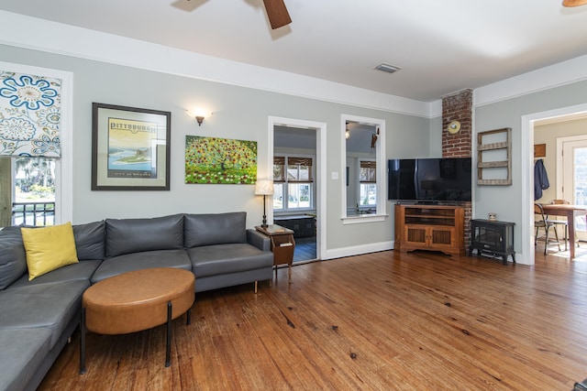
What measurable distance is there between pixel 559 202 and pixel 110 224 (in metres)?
7.83

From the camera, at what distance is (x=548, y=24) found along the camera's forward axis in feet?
9.25

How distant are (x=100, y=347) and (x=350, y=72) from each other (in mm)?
4286

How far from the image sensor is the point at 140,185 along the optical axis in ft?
10.3

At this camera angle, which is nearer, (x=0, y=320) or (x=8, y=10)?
(x=0, y=320)

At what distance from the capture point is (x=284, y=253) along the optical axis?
3.19 meters

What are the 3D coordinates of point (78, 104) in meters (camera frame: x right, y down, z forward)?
(-2.35, -0.99, 2.90)

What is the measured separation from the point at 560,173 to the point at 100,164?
831 centimetres

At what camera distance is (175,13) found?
2650mm

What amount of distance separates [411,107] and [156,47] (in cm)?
445

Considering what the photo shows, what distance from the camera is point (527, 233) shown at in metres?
4.07

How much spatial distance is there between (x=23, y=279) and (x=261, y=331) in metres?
1.87

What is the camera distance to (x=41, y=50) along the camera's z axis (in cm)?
276

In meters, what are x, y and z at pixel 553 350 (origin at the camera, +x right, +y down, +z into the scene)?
(1.89, 1.13, 1.92)

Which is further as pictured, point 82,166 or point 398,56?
point 398,56

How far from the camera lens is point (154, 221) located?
9.82 feet

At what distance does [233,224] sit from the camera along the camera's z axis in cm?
332

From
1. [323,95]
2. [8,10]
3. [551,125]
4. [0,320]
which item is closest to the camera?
[0,320]

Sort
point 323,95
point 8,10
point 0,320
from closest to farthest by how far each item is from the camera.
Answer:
point 0,320, point 8,10, point 323,95

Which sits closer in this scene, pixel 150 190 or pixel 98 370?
pixel 98 370

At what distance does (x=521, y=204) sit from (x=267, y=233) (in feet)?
13.1

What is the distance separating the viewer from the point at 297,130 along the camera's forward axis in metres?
6.29

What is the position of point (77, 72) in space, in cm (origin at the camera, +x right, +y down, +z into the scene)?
(-235, -134, 288)
